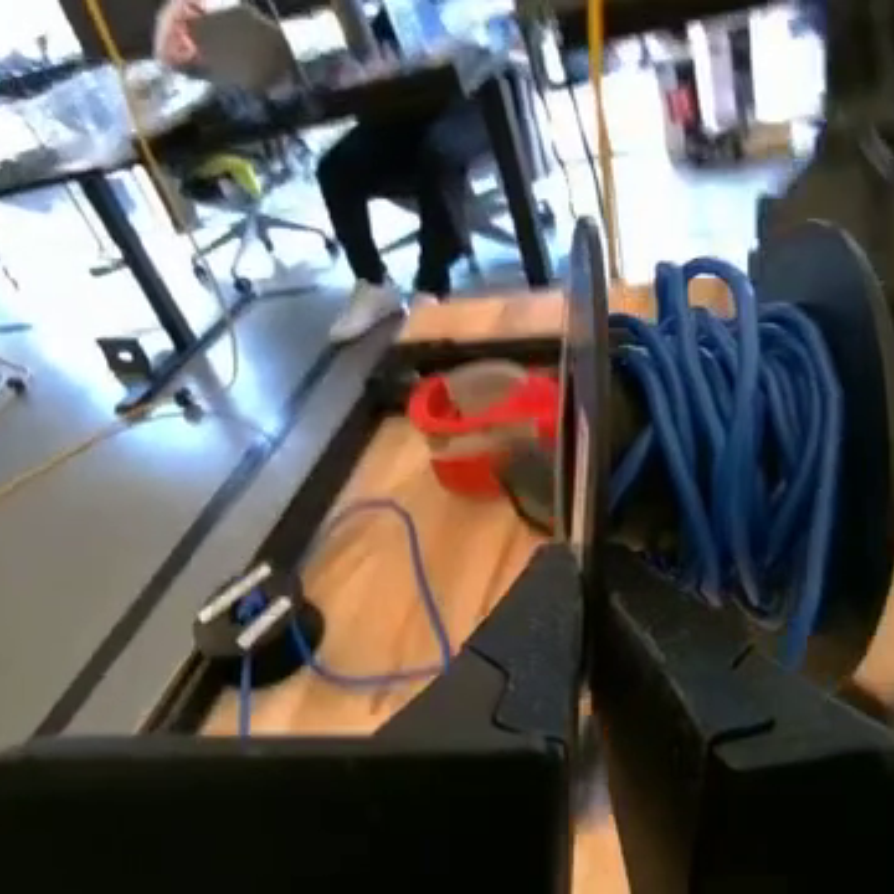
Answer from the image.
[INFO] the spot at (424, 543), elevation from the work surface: 0 millimetres
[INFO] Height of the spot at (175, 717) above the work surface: 20 millimetres
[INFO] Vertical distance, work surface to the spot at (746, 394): 270 millimetres
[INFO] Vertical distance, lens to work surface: 347 millimetres
